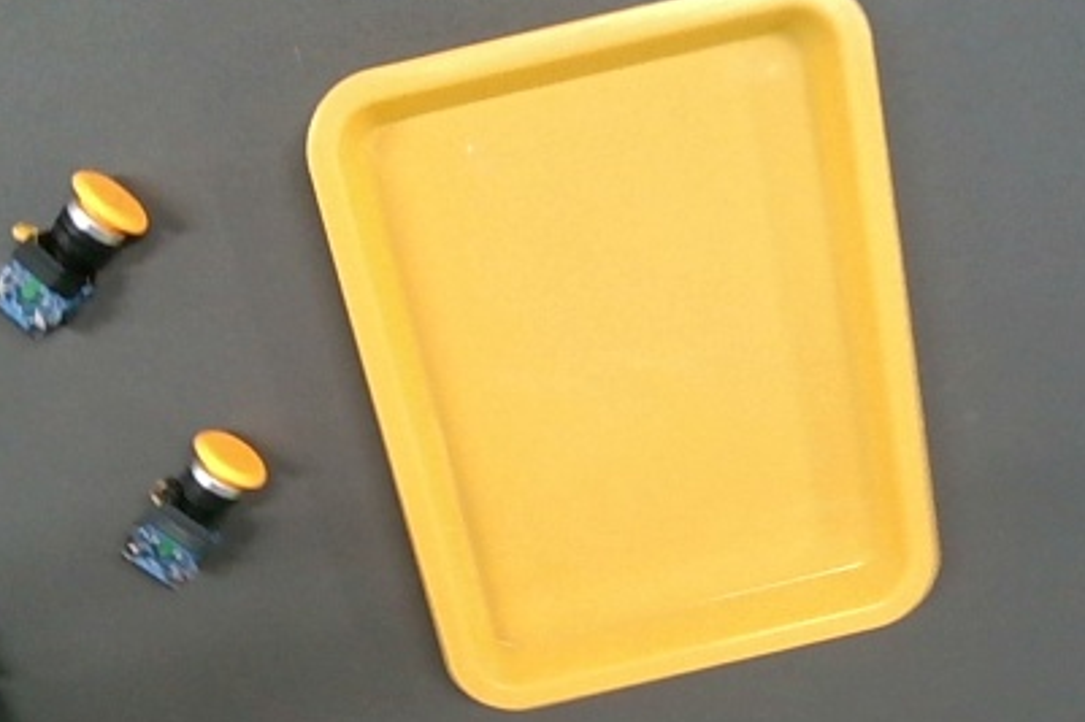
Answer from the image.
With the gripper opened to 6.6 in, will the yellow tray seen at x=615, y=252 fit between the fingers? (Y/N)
N
